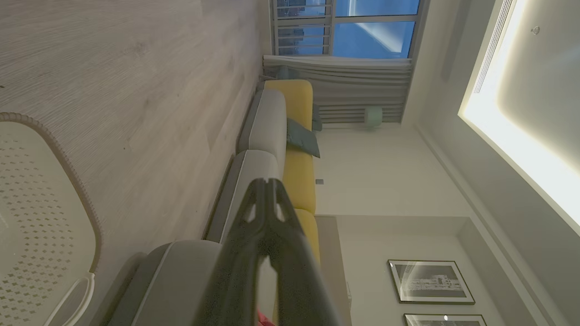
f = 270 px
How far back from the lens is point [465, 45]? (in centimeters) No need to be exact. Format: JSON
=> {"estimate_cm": 358}
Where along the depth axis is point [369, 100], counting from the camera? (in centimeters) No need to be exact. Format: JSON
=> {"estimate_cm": 422}
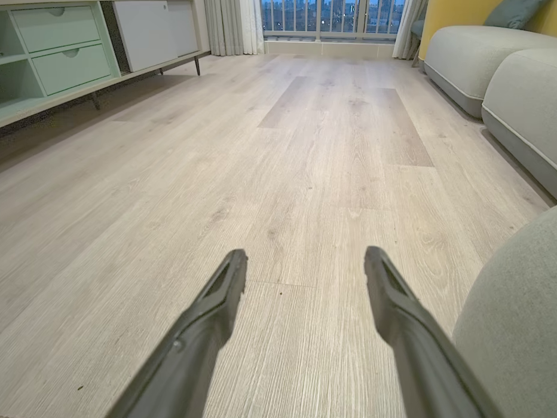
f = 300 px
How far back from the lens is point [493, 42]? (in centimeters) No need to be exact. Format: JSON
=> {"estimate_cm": 130}
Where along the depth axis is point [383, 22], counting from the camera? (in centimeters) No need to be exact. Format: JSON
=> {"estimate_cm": 333}
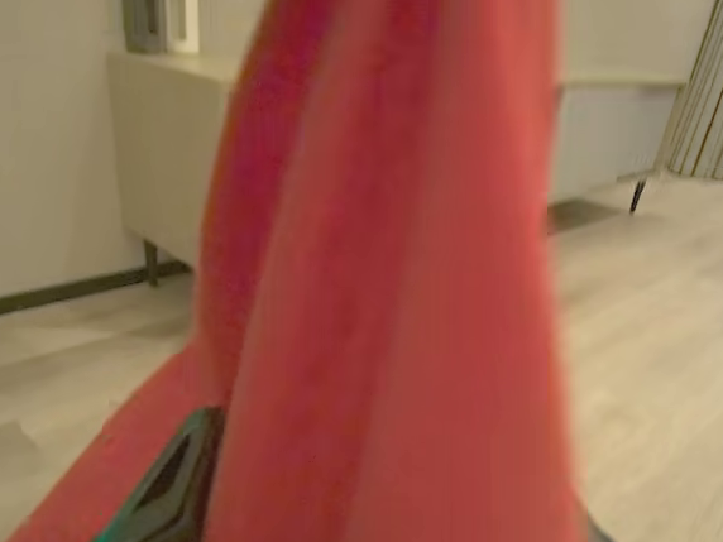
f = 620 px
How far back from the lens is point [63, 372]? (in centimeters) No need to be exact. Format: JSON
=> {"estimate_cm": 118}
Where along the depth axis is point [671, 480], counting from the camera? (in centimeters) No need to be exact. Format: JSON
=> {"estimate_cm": 106}
